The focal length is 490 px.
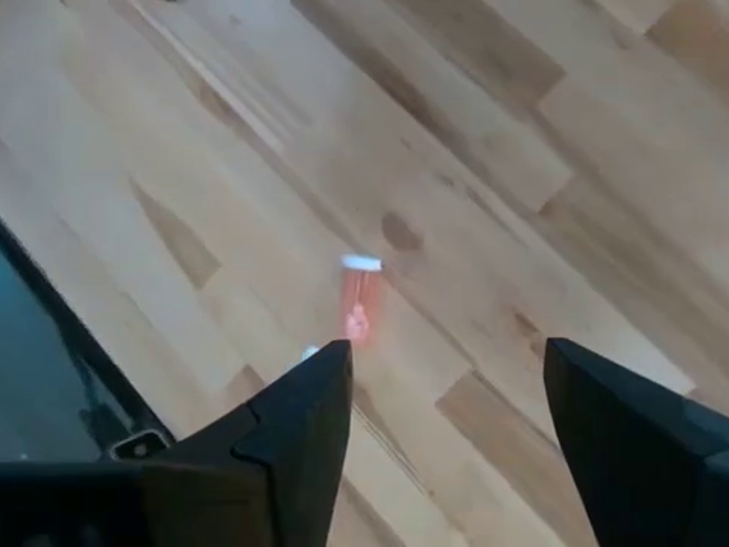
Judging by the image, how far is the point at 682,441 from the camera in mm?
59

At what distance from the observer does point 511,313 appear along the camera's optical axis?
1.053ft

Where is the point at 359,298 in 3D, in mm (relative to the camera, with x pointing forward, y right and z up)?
(356, -3, -18)

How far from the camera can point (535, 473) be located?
31.8 centimetres

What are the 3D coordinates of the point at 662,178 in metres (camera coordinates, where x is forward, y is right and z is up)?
(0.289, 0.185, 0.059)

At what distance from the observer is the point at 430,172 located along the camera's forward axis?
33.7 centimetres

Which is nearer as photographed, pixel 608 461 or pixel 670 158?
pixel 608 461

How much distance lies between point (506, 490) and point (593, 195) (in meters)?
0.204

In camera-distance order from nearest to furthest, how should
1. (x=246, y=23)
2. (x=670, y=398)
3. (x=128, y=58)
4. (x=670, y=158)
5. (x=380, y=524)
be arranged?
(x=670, y=398) < (x=670, y=158) < (x=380, y=524) < (x=246, y=23) < (x=128, y=58)

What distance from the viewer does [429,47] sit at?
1.103 feet

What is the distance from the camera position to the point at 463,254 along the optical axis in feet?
1.085

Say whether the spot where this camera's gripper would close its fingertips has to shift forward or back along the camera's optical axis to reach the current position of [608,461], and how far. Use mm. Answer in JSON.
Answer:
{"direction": "back", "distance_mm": 28}

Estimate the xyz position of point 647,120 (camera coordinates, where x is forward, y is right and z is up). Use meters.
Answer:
(0.291, 0.177, 0.095)

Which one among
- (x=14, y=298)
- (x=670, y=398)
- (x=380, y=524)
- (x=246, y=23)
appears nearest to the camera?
(x=670, y=398)

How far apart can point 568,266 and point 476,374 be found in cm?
9.5

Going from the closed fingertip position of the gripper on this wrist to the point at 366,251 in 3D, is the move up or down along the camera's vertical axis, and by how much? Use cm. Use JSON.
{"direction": "up", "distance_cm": 3.5}

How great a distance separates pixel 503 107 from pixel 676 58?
10.8 cm

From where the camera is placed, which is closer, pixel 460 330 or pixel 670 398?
pixel 670 398

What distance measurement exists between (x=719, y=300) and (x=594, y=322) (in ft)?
0.242

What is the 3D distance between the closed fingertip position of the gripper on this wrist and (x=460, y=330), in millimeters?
230

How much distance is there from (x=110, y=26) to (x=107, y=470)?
0.487m

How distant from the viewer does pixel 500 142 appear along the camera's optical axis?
1.054 feet

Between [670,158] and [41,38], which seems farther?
[41,38]

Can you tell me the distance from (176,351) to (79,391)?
100 millimetres

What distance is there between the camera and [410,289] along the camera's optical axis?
343 mm

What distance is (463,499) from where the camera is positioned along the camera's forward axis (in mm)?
334

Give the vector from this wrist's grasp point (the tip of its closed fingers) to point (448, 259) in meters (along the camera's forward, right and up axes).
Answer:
(0.227, 0.037, 0.029)
